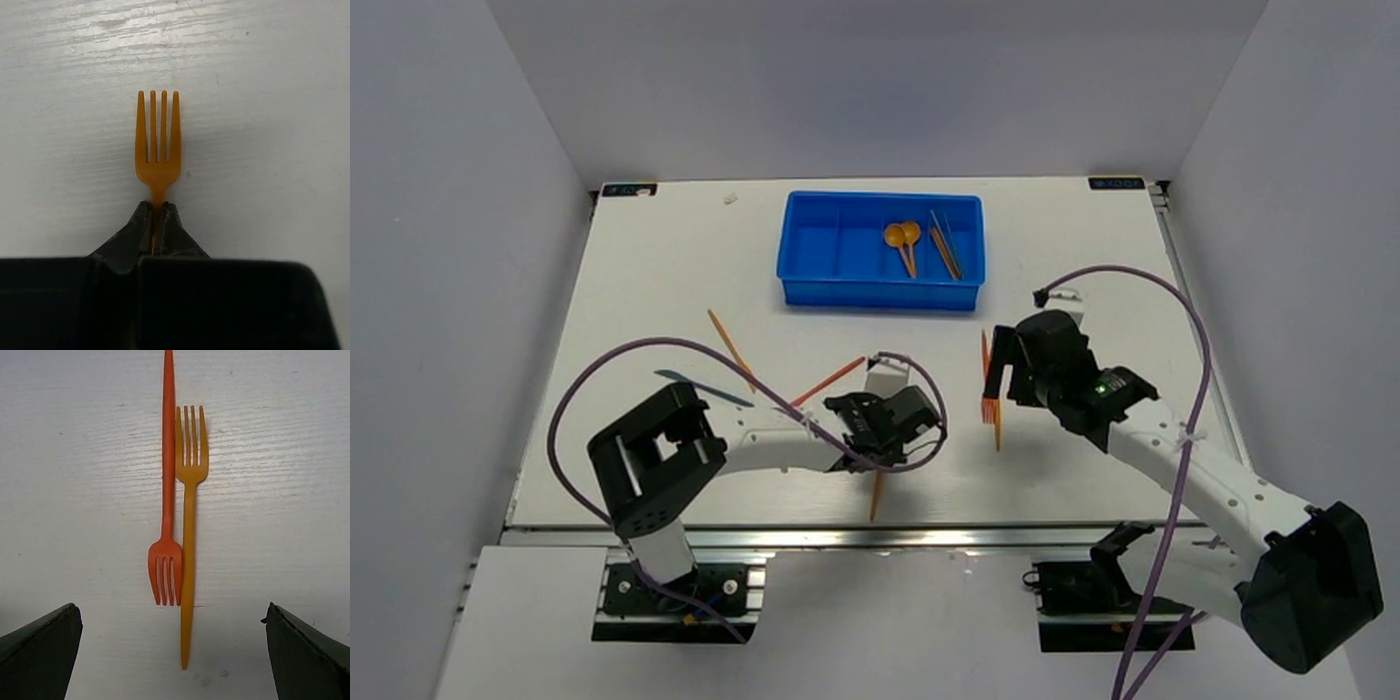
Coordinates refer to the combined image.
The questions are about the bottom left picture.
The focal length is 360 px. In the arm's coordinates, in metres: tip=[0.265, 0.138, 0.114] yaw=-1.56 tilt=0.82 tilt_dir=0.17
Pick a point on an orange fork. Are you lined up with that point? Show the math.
Orange fork: at (190, 533)
Going straight down, the gripper lands at: (202, 586)
Error right in the image ~ -0.009 m
Error up in the image ~ 0.036 m
Image right, in the arm's axes = (cos(yaw), sin(yaw)) = (cos(-1.56), sin(-1.56)) = (0.011, -1.000)
Image up, in the arm's axes = (-sin(yaw), cos(yaw)) = (1.000, 0.011)
Move = error right * image right + error up * image up = -0.009 * (0.011, -1.000) + 0.036 * (1.000, 0.011) = (0.036, 0.009) m
New position = tip + move = (0.265, 0.138) + (0.036, 0.009) = (0.301, 0.147) m
Distance to move = sqrt(0.036**2 + 0.009**2) = 0.037 m
Lined up (within 0.02 m)? 0.037 >= 0.02, so no
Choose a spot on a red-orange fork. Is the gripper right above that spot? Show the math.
Red-orange fork: at (167, 514)
Going straight down, the gripper lands at: (202, 586)
Error right in the image ~ -0.024 m
Error up in the image ~ 0.049 m
Image right, in the arm's axes = (cos(yaw), sin(yaw)) = (cos(-1.56), sin(-1.56)) = (0.011, -1.000)
Image up, in the arm's axes = (-sin(yaw), cos(yaw)) = (1.000, 0.011)
Move = error right * image right + error up * image up = -0.024 * (0.011, -1.000) + 0.049 * (1.000, 0.011) = (0.049, 0.025) m
New position = tip + move = (0.265, 0.138) + (0.049, 0.025) = (0.314, 0.163) m
Distance to move = sqrt(0.049**2 + 0.025**2) = 0.055 m
Lined up (within 0.02 m)? 0.055 >= 0.02, so no
